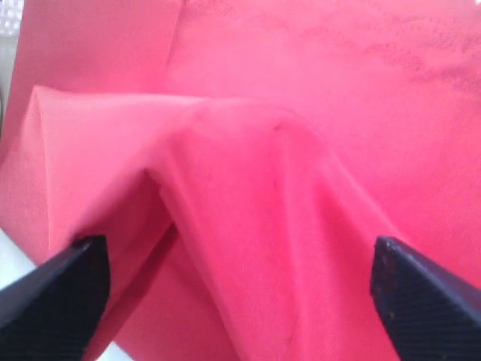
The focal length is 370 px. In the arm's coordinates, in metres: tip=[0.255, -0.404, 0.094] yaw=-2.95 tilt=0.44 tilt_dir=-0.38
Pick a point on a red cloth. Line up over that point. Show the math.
Red cloth: at (314, 129)
Where the gripper would land: (309, 195)
Gap right in the image ≈ 0.001 m
Gap up in the image ≈ 0.040 m
Image right, in the arm's axes = (cos(yaw), sin(yaw)) = (cos(-2.95), sin(-2.95)) = (-0.982, -0.190)
Image up, in the arm's axes = (-sin(yaw), cos(yaw)) = (0.190, -0.982)
Move = gap right × image right + gap up × image up = 0.001 × (-0.982, -0.190) + 0.040 × (0.190, -0.982) = (0.007, -0.039) m
Goal = tip + move = (0.255, -0.404) + (0.007, -0.039) = (0.262, -0.443) m
Length of the move = √(0.007² + (-0.039)²) = 0.040 m
Lined up already (within 0.02 m)? 0.040 ≥ 0.02, so no
